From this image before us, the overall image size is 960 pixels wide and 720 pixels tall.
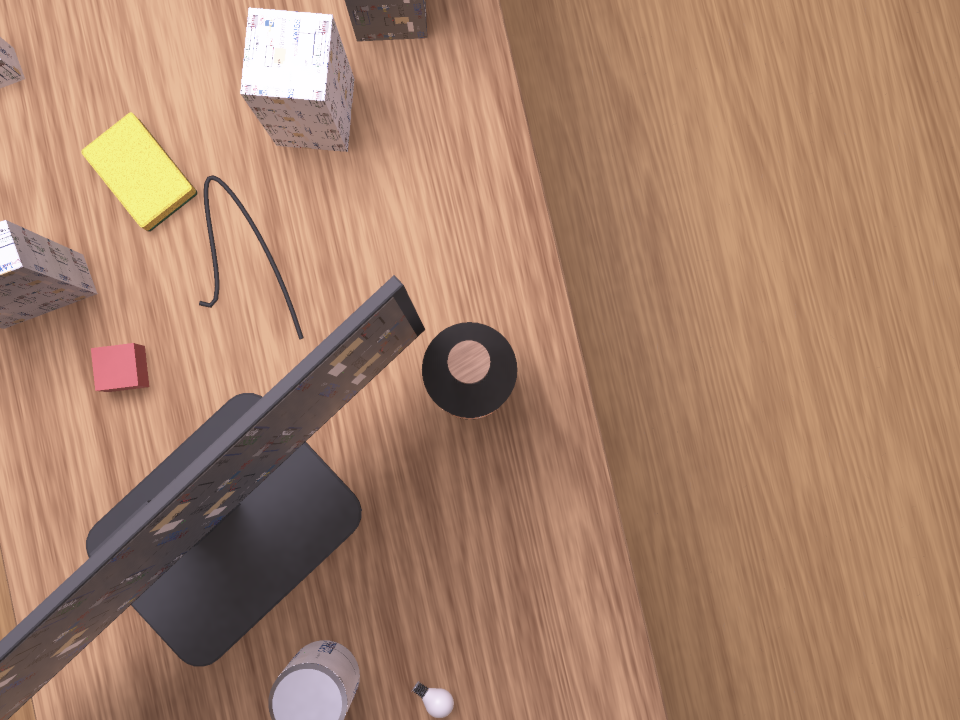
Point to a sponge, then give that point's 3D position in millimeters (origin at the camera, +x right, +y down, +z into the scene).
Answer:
[139,172], at (-316, -174, 1157)

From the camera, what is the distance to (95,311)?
3.866 feet

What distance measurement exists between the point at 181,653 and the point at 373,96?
55.2cm

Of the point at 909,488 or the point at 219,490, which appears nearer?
the point at 219,490

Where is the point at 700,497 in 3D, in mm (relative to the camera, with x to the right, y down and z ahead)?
(319, 199, 1808)

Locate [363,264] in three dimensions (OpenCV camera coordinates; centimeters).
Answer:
(-11.0, -9.0, 118.2)

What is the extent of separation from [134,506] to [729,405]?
0.951m

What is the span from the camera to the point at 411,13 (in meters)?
1.122

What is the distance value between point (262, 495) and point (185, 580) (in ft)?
0.346

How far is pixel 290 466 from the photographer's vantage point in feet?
3.809

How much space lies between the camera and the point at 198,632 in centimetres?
115.2

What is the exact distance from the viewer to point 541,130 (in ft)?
6.028

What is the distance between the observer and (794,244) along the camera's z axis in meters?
1.829

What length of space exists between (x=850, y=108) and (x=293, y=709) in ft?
4.119

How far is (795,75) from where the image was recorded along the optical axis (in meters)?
1.844

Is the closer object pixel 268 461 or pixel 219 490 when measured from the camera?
pixel 219 490

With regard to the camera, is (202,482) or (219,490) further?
(219,490)

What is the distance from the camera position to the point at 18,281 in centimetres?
102.3

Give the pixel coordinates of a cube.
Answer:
(120, 367)
